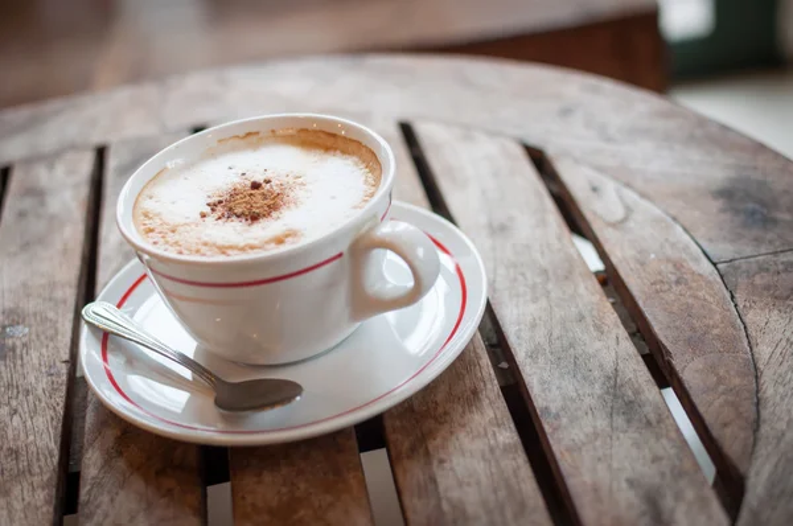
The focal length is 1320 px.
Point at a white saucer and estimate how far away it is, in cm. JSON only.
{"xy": [321, 377], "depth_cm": 49.8}
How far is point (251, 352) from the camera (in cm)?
49.8
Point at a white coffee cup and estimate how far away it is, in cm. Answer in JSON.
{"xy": [288, 275], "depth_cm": 47.2}
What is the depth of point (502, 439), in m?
0.477
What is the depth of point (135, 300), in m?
0.546
